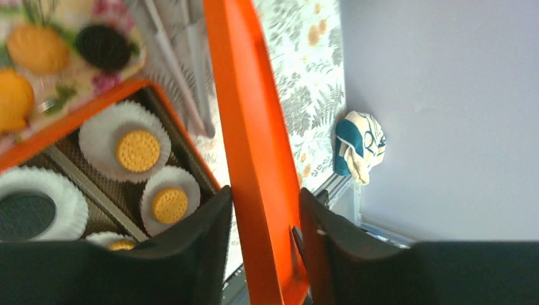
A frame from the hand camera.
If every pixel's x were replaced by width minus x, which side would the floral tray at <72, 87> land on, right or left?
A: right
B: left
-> A
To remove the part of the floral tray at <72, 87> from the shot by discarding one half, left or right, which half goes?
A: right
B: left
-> B
